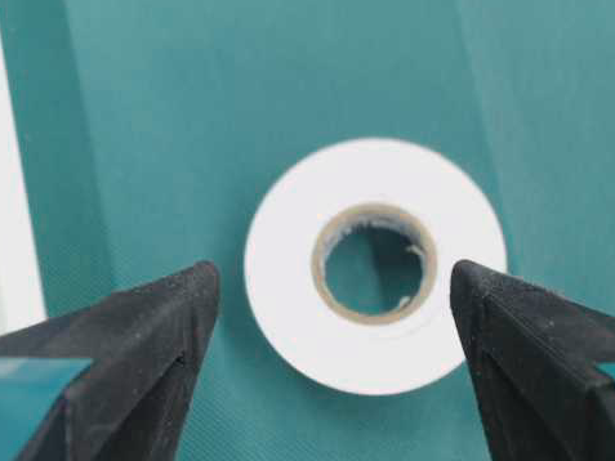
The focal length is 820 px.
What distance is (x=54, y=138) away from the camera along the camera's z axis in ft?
0.897

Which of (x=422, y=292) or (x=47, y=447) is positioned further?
(x=422, y=292)

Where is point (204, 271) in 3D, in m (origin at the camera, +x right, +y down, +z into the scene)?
(-0.019, 0.008, 0.154)

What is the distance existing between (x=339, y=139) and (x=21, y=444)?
19.1cm

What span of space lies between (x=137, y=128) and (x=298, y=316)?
3.44 inches

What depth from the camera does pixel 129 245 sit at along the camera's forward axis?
264mm

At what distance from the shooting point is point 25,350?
10.6 cm

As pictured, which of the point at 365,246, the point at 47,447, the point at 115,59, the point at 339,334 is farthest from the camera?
the point at 115,59

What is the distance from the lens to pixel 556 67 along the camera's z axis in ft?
0.880

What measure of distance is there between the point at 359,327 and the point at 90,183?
0.334ft

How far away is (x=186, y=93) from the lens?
27.5 centimetres

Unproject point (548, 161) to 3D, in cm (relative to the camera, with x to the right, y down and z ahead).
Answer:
(7.6, -2.2, 26.1)

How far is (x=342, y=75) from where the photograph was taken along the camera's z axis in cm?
27.3

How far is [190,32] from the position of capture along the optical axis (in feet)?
0.918

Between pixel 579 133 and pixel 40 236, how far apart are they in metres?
0.176

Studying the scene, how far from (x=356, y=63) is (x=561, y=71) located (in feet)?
0.218

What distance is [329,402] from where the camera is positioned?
0.815ft

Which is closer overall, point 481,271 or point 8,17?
point 481,271

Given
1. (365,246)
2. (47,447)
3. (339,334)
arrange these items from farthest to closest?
(365,246) > (339,334) > (47,447)

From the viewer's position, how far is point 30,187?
270 millimetres

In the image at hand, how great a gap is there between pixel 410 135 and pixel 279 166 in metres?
0.044

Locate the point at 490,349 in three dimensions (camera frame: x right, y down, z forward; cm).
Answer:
(3.0, 2.0, 13.5)

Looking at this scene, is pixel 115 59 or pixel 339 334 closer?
pixel 339 334
